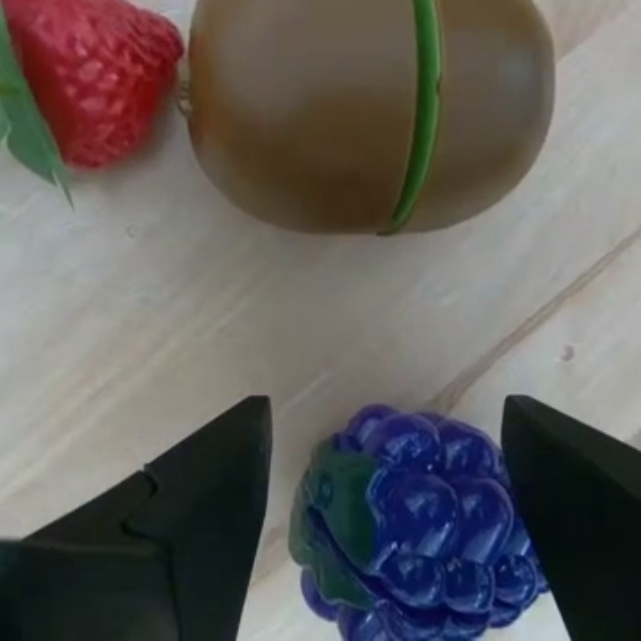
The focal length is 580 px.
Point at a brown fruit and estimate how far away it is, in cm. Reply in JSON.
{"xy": [373, 104], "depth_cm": 8.6}
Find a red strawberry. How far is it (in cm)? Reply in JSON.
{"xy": [98, 50], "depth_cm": 9.1}
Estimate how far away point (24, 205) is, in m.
0.118
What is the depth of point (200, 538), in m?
0.067
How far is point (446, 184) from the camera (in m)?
0.096
